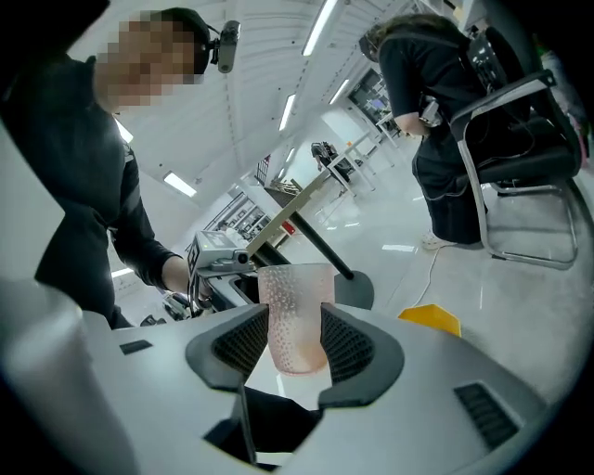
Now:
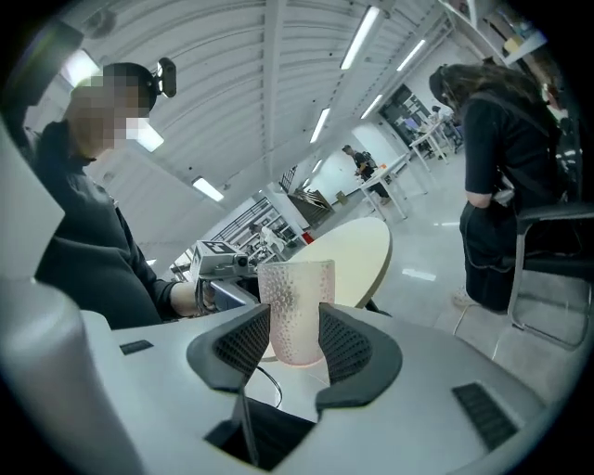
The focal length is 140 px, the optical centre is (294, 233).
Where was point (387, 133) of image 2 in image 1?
[357, 117]
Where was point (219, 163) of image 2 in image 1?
[189, 158]
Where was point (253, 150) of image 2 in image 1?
[223, 142]
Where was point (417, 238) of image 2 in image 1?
[384, 205]
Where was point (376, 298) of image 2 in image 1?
[348, 262]
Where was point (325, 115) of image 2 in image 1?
[291, 102]
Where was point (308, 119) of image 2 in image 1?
[275, 107]
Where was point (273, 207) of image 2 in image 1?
[248, 199]
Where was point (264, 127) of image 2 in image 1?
[230, 118]
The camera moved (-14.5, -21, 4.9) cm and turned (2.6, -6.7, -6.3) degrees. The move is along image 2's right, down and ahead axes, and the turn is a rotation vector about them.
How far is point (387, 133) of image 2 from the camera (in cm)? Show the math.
In image 1: (357, 117)
Lens distortion: too large to triangulate
Estimated depth: about 411.7 cm
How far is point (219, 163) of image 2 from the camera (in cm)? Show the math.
In image 1: (189, 158)
Lens distortion: too large to triangulate
Estimated depth: about 251.2 cm
